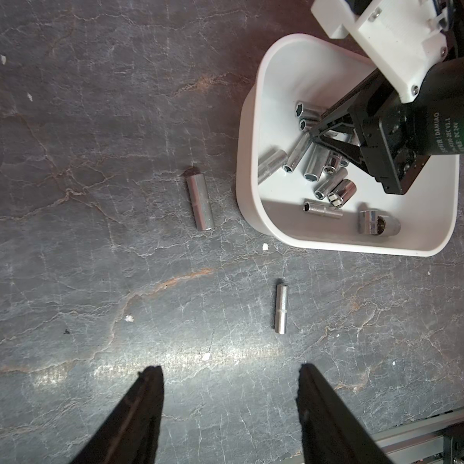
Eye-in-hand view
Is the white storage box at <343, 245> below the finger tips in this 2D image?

No.

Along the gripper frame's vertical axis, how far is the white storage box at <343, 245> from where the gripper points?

Move the gripper 2.3 cm down.

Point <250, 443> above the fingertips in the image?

No.

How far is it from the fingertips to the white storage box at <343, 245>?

16.4 cm, roughly.

